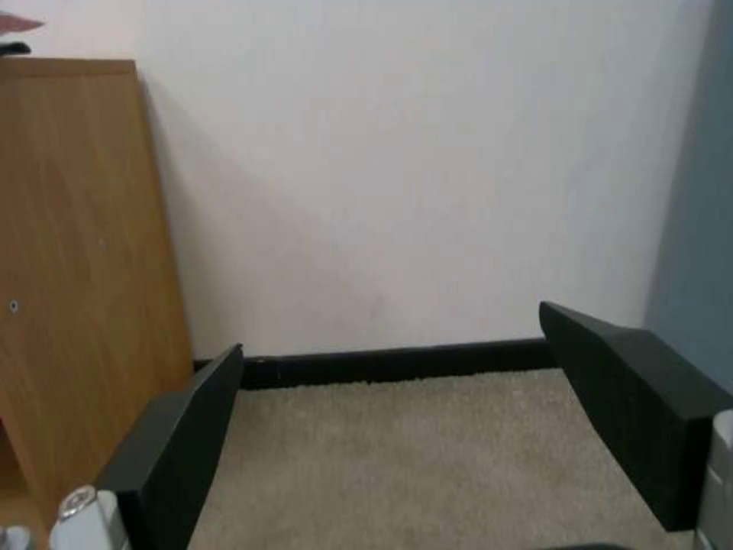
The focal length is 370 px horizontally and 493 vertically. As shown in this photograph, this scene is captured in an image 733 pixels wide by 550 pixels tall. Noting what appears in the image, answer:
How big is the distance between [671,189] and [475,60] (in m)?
0.37

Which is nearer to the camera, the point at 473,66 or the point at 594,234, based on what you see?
the point at 473,66

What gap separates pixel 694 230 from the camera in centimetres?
55.8

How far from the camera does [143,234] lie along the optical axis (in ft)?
1.74

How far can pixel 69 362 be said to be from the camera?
0.39 metres

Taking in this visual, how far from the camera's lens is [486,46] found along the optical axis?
0.54m

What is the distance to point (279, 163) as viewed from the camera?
1.909 ft

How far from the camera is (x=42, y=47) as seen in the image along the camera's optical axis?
0.52 m

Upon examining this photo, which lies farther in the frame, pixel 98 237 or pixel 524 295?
pixel 524 295

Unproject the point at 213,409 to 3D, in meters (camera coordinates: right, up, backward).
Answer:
(-0.049, -0.032, -0.118)

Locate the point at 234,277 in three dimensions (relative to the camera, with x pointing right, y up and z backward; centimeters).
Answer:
(-23.0, -0.2, -64.0)

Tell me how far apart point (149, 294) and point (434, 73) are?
486 millimetres

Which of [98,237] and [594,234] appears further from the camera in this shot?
[594,234]

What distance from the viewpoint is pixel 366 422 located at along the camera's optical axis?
640 mm

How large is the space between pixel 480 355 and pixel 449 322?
81mm

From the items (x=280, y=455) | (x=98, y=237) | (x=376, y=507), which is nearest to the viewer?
(x=98, y=237)

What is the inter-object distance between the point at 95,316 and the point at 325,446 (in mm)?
351

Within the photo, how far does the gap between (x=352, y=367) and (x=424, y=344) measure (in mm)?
138

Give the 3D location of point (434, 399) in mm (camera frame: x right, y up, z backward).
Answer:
(120, -167, -673)

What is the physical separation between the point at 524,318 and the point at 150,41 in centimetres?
69.0

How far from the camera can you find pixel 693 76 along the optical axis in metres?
0.55

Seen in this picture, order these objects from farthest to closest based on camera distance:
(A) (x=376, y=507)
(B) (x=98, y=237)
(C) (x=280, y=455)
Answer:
(C) (x=280, y=455), (A) (x=376, y=507), (B) (x=98, y=237)

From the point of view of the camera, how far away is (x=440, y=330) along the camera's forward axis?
0.68 m
